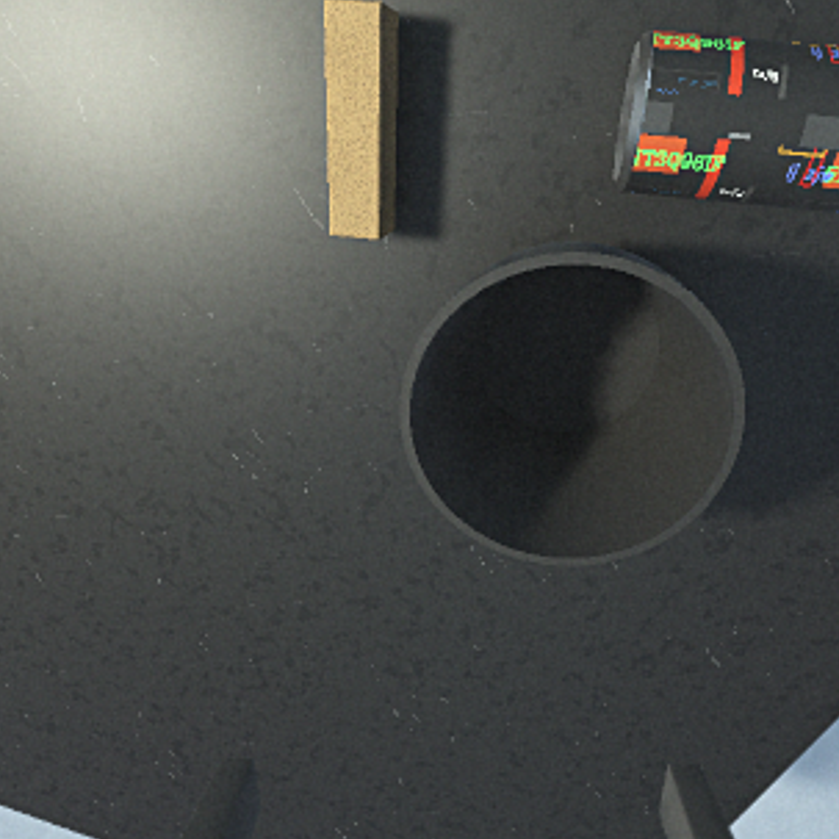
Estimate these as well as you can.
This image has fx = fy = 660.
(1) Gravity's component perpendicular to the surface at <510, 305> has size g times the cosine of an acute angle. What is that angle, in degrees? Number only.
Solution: 1
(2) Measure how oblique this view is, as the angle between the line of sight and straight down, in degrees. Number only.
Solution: 26
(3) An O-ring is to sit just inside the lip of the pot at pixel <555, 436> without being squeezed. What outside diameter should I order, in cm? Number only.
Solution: 14.0
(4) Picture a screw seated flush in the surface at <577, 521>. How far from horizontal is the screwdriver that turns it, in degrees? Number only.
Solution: 5
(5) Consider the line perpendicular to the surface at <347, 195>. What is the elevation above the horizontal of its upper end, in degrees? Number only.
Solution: 90
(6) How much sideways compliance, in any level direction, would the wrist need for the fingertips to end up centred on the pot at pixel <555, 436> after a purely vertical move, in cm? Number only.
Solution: 2.4
